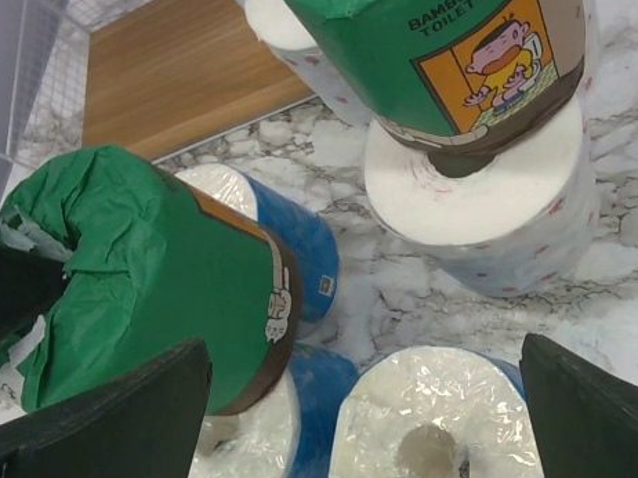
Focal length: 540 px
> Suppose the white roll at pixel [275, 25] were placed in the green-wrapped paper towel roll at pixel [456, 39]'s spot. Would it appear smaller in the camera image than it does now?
no
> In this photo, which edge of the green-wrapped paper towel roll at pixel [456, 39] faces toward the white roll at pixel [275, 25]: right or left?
left
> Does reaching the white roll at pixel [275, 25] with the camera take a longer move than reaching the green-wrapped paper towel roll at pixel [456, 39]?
yes
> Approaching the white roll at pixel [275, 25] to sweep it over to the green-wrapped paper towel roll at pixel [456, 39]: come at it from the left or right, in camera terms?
left
